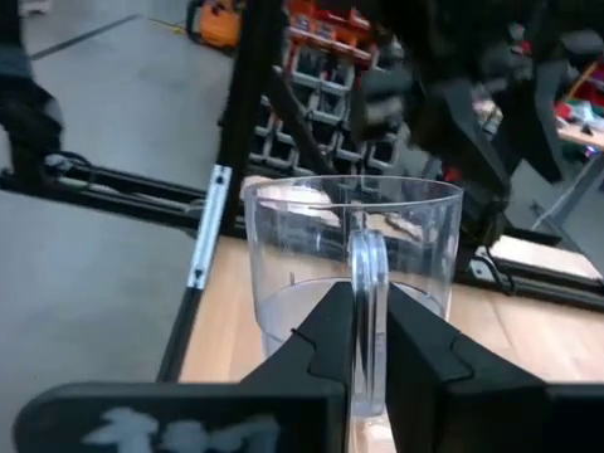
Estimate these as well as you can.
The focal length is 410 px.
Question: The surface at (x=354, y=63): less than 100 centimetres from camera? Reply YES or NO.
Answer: NO.

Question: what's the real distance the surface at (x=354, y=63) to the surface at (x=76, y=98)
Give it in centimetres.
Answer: Straight-line distance, the surface at (x=354, y=63) to the surface at (x=76, y=98): 177.4 centimetres.

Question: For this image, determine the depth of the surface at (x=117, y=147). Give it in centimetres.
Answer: Measured from the camera, the surface at (x=117, y=147) is 227.2 centimetres away.

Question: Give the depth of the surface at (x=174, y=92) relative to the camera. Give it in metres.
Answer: Looking through the camera, the surface at (x=174, y=92) is about 3.073 metres away.

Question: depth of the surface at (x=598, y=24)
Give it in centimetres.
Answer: Looking through the camera, the surface at (x=598, y=24) is about 26.5 centimetres away.

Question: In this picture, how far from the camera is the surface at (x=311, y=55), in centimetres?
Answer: The estimated depth of the surface at (x=311, y=55) from the camera is 200.1 centimetres.

